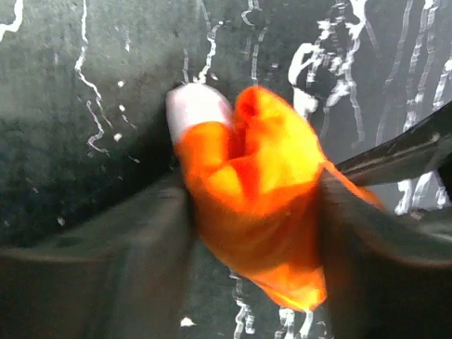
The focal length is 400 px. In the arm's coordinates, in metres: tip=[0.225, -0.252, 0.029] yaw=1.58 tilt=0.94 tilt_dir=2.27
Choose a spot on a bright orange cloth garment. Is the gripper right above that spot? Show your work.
Bright orange cloth garment: at (253, 161)
Going straight down, the gripper lands at: (221, 155)
Gap right in the picture ~ -0.023 m (as if seen from straight overhead; perspective puts the point's pixel right of the landing spot)
Gap up in the picture ~ 0.018 m
Picture right, in the arm's axes = (cos(yaw), sin(yaw)) = (cos(1.58), sin(1.58)) = (-0.009, 1.000)
Picture up, in the arm's axes = (-sin(yaw), cos(yaw)) = (-1.000, -0.009)
Move = gap right * picture right + gap up * picture up = -0.023 * (-0.009, 1.000) + 0.018 * (-1.000, -0.009) = (-0.018, -0.023) m
Goal = tip + move = (0.225, -0.252) + (-0.018, -0.023) = (0.207, -0.275) m
Distance to move = sqrt((-0.018)**2 + (-0.023)**2) = 0.029 m
Lined up (within 0.02 m)? 0.029 >= 0.02, so no
